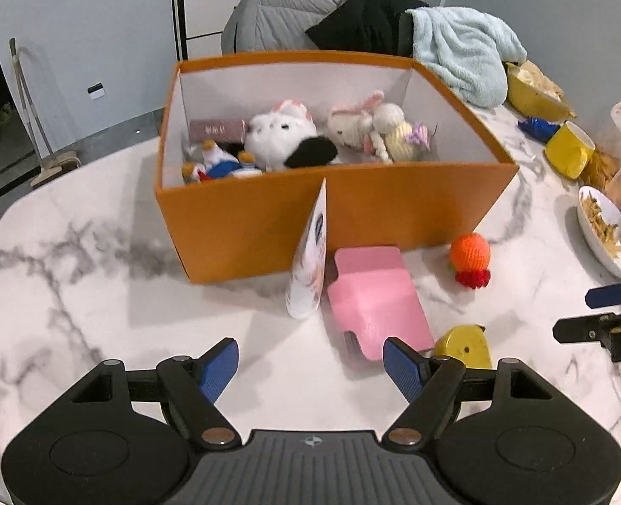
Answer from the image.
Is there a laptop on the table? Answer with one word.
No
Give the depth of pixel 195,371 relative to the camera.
Pixel 195,371 is at a depth of 9.7 centimetres.
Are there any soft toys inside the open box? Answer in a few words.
Yes, several soft toys.
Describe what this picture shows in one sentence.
A black gripper with blue pads reaches over a white marble-patterned table that holds an open orange box of small plush toys, with a pink item and other small objects in front of it.
